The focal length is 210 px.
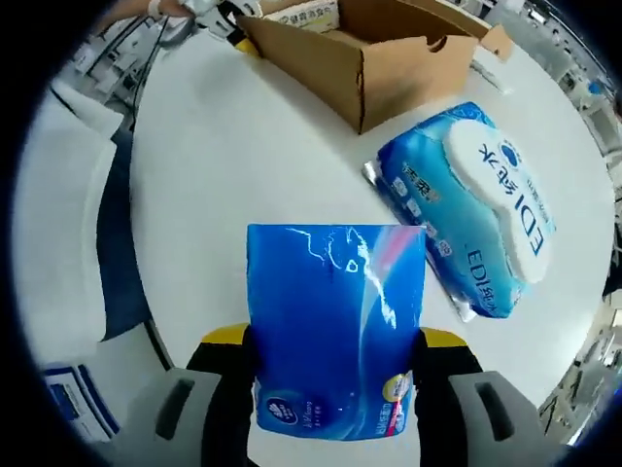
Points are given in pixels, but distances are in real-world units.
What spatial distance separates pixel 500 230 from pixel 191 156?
11.14 inches

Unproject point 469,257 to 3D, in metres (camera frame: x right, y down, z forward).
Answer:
(0.091, 0.012, 0.104)

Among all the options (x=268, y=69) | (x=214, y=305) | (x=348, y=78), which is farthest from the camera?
(x=268, y=69)

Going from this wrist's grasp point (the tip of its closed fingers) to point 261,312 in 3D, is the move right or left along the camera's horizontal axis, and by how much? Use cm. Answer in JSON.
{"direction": "left", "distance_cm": 3.8}

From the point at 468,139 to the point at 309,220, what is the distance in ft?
0.419

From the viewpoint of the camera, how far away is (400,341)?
8.0 centimetres

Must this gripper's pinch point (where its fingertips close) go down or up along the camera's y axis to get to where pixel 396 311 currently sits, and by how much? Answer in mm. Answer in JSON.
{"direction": "up", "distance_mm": 24}

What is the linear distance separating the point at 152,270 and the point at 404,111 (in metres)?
0.320

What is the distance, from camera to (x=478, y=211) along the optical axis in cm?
8.9

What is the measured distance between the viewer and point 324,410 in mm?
75

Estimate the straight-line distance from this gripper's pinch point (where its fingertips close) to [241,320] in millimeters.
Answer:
85

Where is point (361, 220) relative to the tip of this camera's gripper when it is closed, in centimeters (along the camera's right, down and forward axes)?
(1.7, -6.9, 2.6)

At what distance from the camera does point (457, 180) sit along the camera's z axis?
96mm

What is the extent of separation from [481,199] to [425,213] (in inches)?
1.69

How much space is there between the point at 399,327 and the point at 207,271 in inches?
6.33

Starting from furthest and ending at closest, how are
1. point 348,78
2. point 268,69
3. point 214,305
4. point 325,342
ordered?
point 268,69 > point 214,305 > point 348,78 > point 325,342

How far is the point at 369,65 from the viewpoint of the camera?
9.4 centimetres

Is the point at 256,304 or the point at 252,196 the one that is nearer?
the point at 256,304

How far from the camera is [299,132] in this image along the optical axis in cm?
17.3

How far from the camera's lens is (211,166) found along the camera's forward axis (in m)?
0.179

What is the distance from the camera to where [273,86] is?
0.622ft

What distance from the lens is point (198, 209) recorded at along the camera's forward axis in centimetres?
17.3

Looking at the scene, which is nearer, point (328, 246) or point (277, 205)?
point (328, 246)

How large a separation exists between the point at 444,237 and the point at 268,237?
0.354 feet

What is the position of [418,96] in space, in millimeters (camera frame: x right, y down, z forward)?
(91, -136, 147)

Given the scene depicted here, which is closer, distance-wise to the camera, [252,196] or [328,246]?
[328,246]

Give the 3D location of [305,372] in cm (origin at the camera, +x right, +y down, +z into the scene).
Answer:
(-0.8, 6.1, 7.9)
